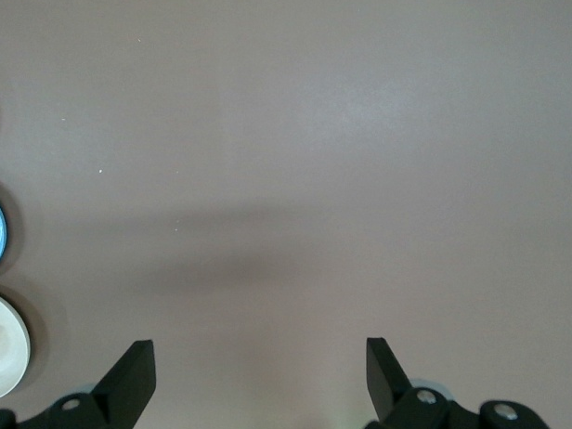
| pixel x=552, y=11 or pixel x=54, y=269 farther away | Pixel x=54, y=269 |
| lens-to-pixel x=352, y=229 distance | 60.0 cm |
| range pixel x=54, y=269 to pixel x=56, y=292 | 4.2 cm |
| range to pixel x=56, y=292 | 64.5 cm |
